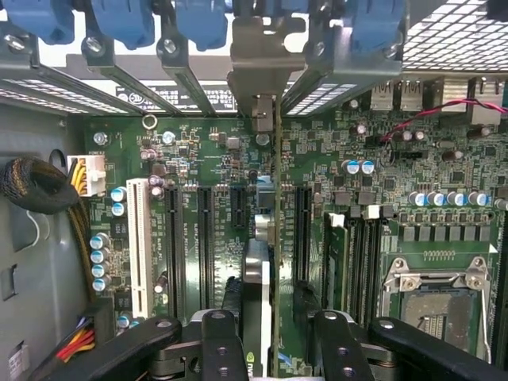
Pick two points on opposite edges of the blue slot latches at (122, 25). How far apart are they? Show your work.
Actual size ≈ 1.3 cm
Edges: (98, 25), (154, 25)
Size in pixels = 154 - 98 = 56 px
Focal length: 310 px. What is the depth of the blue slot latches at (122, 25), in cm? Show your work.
Distance = focal length · actual size / size in pixels = 310 · 1.3 / 56 = 7.2 cm
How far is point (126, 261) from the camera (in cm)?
20.3
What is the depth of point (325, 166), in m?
0.200
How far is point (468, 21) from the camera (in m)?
0.102
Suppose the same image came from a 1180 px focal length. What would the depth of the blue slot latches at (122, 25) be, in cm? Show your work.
Distance = focal length · actual size / size in pixels = 1180 · 1.3 / 56 = 27.4 cm
